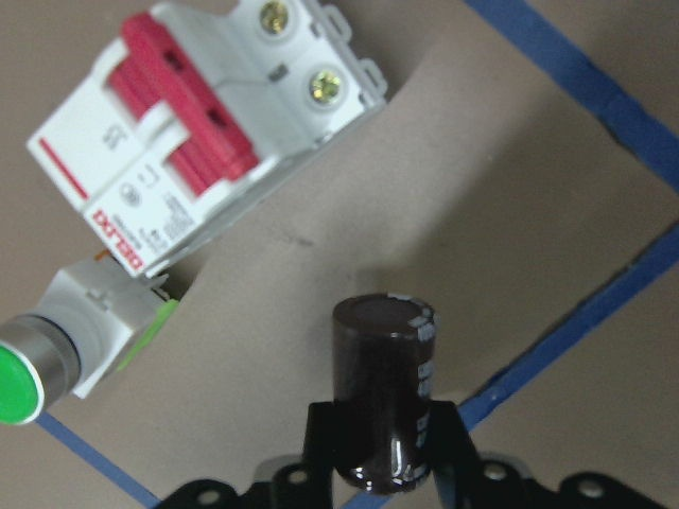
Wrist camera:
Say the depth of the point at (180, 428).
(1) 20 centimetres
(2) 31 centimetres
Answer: (1) 20 centimetres
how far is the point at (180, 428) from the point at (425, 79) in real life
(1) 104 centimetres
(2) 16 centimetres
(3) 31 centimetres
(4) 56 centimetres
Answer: (2) 16 centimetres
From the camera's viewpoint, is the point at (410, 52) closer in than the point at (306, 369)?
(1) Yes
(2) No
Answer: (1) Yes
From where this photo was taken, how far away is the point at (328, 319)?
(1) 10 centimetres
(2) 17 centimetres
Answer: (2) 17 centimetres
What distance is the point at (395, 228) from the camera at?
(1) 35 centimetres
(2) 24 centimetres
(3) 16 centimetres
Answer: (3) 16 centimetres
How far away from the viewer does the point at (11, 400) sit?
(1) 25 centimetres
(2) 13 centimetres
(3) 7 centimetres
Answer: (2) 13 centimetres
